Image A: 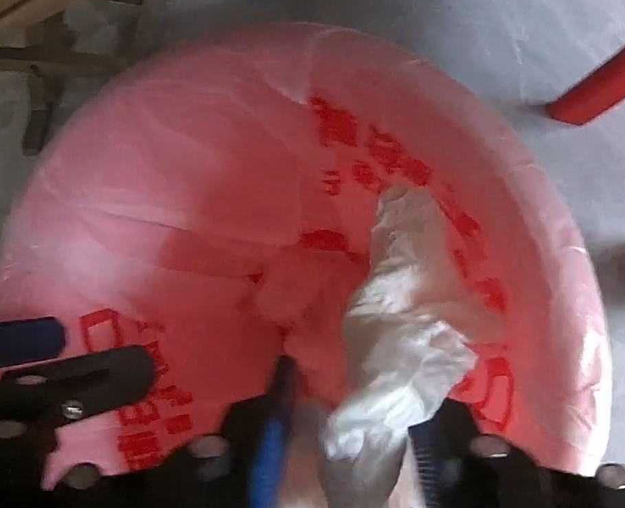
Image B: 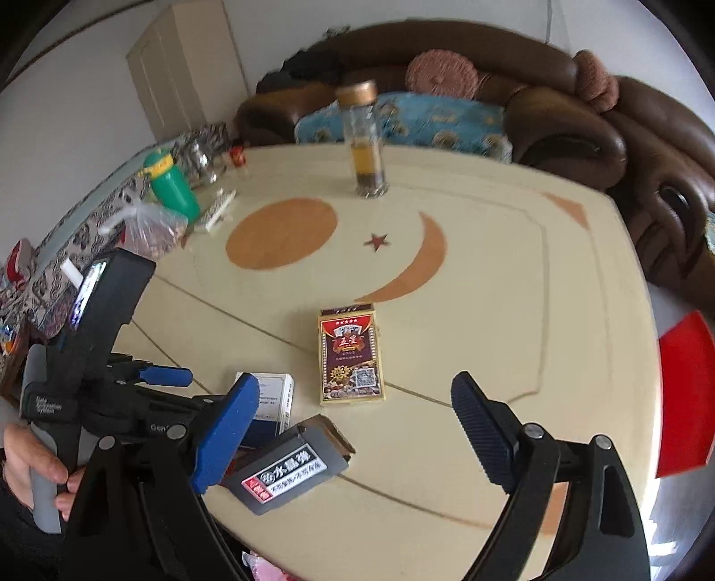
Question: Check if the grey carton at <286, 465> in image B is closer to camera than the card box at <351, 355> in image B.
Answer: Yep

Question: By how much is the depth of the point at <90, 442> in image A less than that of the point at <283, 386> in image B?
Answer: 5.9 cm

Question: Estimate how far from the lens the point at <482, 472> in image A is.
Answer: 7.1 cm

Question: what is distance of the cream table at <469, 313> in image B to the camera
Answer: 29.2 cm

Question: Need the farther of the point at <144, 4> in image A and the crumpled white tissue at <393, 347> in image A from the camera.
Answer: The point at <144, 4> in image A

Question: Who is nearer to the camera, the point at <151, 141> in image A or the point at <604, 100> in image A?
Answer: The point at <151, 141> in image A

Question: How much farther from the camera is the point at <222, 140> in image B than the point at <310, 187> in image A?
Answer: 130.0 cm

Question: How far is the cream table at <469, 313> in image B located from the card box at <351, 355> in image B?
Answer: 14.3 cm

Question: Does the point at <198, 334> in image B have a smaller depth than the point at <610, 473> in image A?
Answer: Nope

